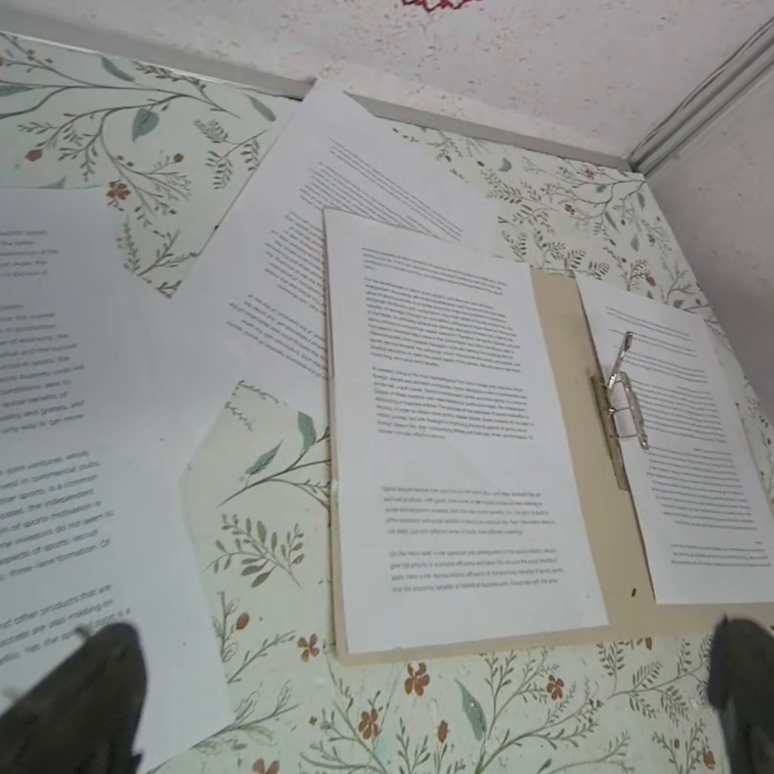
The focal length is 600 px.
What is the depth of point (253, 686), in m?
0.30
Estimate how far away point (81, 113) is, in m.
0.40
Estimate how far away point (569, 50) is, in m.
0.67
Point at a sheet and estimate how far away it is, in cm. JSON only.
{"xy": [461, 515], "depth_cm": 41.4}
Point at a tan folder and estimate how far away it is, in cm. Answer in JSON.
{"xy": [641, 617], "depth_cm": 45.7}
